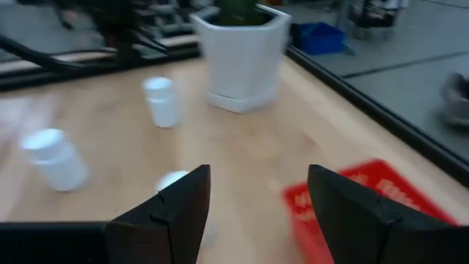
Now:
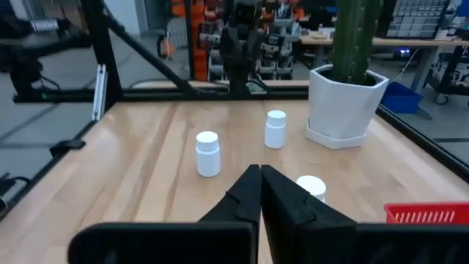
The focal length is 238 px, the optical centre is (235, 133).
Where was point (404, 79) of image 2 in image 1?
[329, 18]
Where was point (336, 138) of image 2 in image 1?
[241, 99]
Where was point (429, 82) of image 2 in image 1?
[350, 18]
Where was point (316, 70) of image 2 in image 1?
[202, 16]
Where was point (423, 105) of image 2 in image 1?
[347, 41]
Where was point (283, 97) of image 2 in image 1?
[186, 56]
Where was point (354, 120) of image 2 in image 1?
[255, 73]
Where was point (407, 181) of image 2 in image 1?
[321, 136]
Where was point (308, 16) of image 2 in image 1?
out of view
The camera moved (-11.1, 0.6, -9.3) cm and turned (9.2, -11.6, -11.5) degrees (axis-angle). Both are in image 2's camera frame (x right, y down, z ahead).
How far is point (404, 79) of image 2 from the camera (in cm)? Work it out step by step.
In image 1: (329, 18)
Lens distortion: small
Corrected for the turn = (329, 18) rotated by (-9.2, 11.6, 11.5) degrees = (402, 78)
Disparity in x = 402 - 404 = -2 px, too small to triangulate
Depth by eye ≈ 307.2 cm
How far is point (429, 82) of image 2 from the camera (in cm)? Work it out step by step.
In image 1: (350, 18)
Lens distortion: small
Corrected for the turn = (350, 18) rotated by (-9.2, 11.6, 11.5) degrees = (427, 81)
Disparity in x = 427 - 429 = -2 px, too small to triangulate
Depth by eye ≈ 290.8 cm
